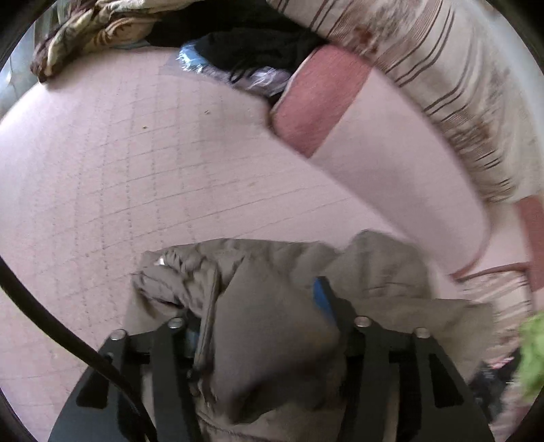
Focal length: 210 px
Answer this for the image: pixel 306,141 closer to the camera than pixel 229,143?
no
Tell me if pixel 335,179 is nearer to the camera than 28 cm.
no
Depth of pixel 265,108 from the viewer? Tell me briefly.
35.7 cm.
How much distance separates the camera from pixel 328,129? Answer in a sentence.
The depth is 32.9 cm.
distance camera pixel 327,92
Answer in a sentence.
It's roughly 29.5 cm from the lens.
